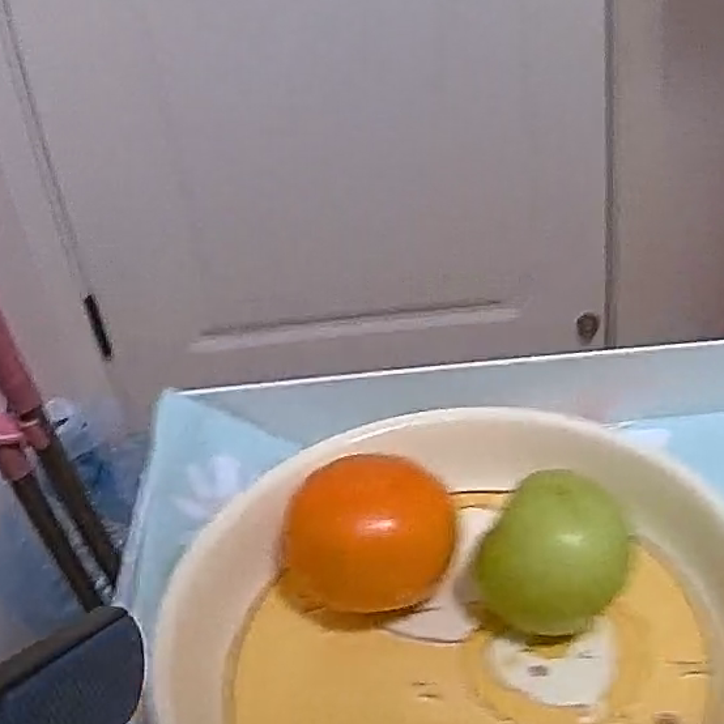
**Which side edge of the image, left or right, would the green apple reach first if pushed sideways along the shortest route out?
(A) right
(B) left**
A

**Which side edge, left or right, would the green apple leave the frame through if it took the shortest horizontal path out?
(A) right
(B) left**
A

